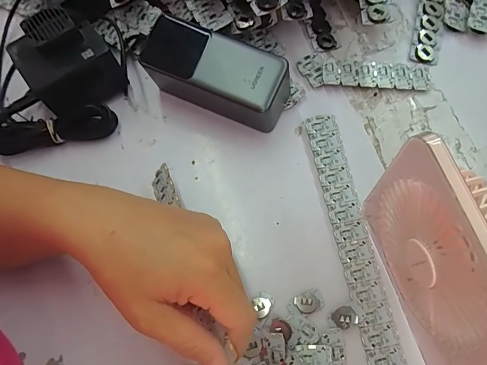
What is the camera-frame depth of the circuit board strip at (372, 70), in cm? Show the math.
Edges: (298, 70), (429, 74)
Real size across the line of sight ≈ 13.3 cm
Size in the image = √((429 - 298)² + (74 - 70)²) = 131 px
Focal length ≈ 350 px
Distance from the camera = focal length · real size / size in the image = 350 · 13.3 / 131 = 35.5 cm
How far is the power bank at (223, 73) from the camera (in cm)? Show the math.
Edges: (145, 41), (287, 100)
Real size across the line of sight ≈ 14.3 cm
Size in the image = √((287 - 145)² + (100 - 41)²) = 154 px
Distance from the camera = focal length · real size / size in the image = 350 · 14.3 / 154 = 32.5 cm
